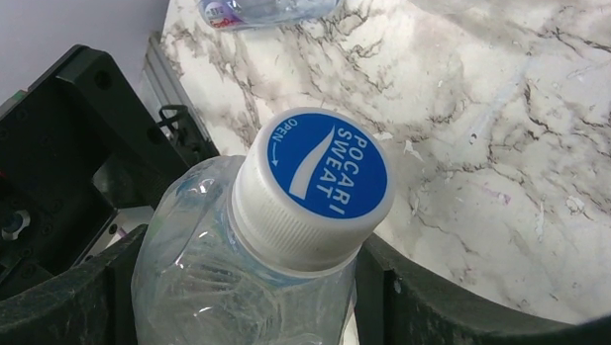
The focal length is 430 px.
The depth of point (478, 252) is 0.25 metres.
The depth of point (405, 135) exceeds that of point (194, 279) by 0.19 metres.
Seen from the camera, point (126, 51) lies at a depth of 0.69 metres.
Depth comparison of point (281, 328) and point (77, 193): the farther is point (77, 193).
